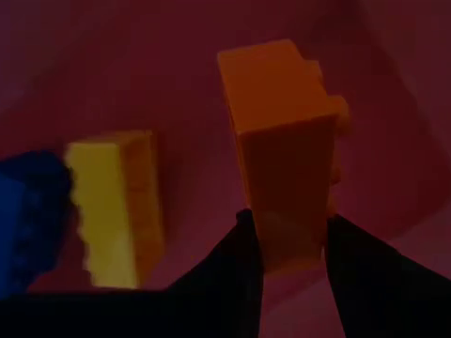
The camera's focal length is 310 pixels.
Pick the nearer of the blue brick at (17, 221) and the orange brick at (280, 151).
The orange brick is closest.
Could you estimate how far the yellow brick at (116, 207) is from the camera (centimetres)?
Roughly 12.2 centimetres from the viewpoint.
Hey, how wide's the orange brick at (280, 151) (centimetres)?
My estimate is 2.0 centimetres.
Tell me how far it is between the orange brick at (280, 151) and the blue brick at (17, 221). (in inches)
That's roughly 4.9 inches.
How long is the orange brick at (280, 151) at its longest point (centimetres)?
I'd put the orange brick at (280, 151) at 6.6 centimetres.
